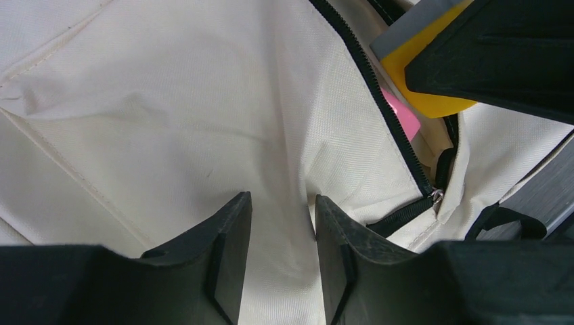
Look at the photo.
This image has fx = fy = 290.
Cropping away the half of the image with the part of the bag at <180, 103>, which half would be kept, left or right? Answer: right
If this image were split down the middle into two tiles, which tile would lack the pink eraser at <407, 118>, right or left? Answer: left
